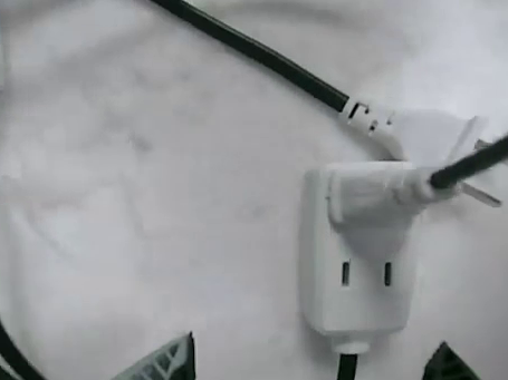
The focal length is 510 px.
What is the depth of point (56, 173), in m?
0.16
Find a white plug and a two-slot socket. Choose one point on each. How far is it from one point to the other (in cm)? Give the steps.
White plug: pixel (362, 207), depth ≈ 13.4 cm
Two-slot socket: pixel (347, 264), depth ≈ 14.3 cm
Offset across the image ≈ 1.5 cm
Depth offset = 14.3 - 13.4 = 0.9 cm
Total distance = √(offset across the image² + depth offset²) = √(1.5² + 0.9²) = 1.7 cm
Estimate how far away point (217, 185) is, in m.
0.15
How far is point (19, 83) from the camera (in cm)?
15.3
